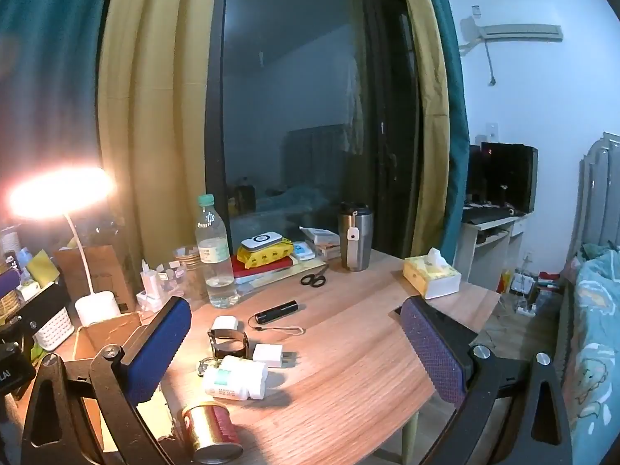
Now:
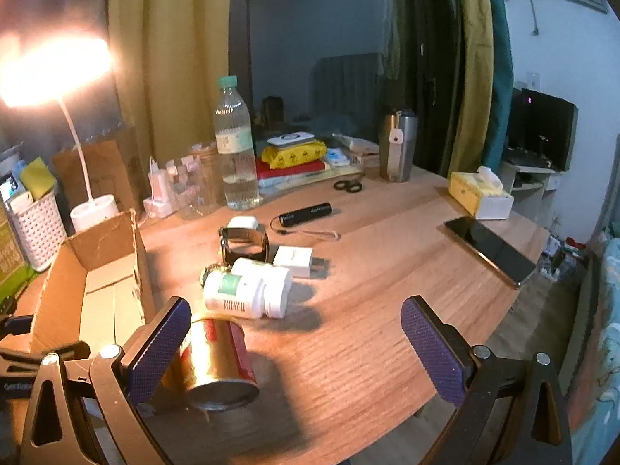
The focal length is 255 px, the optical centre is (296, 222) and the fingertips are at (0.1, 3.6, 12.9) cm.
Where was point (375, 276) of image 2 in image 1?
[332, 362]
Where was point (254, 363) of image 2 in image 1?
[241, 432]
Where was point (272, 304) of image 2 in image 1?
[254, 390]
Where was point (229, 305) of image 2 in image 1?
[222, 392]
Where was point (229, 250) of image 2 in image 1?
[217, 348]
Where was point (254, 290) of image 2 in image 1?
[240, 380]
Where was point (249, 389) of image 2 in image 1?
[236, 449]
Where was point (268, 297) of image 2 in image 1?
[250, 385]
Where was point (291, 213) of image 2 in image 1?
[264, 313]
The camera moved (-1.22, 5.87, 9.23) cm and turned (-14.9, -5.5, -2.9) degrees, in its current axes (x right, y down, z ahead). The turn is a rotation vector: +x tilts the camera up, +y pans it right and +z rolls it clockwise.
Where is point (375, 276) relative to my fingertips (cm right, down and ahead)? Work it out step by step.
Match in image 1: (332, 362)
Lens distortion: significant, but it mostly cancels in the depth
With the camera's turn undone = (332, 362) rotated by (14.9, 5.5, 2.9) degrees = (348, 288)
Parallax in x = 348 − 375 = -27 px
Pixels from centre = 348 − 296 = 52 px
Depth = (focal length × move right − pixels from centre × move ahead) / parallax = (255 × (-1.22) − 52 × 9.23) / (-27) = (-311.1 − 479.96) / (-27) = -791.06 / (-27) = 29.3 cm
Right of the camera ≈ 9.6 cm
Down from the camera ≈ 6.5 cm
Offset = (right, down, depth) − fingertips = (9.6, 6.5, 29.3) − (0.1, 3.6, 12.9) = (9.5, 2.9, 16.4) cm
Would the fingertips close on that exact spot? no
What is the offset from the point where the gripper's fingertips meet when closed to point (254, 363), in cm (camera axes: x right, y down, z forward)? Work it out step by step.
Match in image 1: (241, 432)
Lens distortion: too large to triangulate
Depth by eye ≈ 19.3 cm
Right of the camera ≈ -3.6 cm
Down from the camera ≈ 12.1 cm
Offset = (right, down, depth) − fingertips = (-3.6, 12.1, 19.3) − (0.1, 3.6, 12.9) = (-3.7, 8.5, 6.4) cm
Would the fingertips close on that exact spot? no
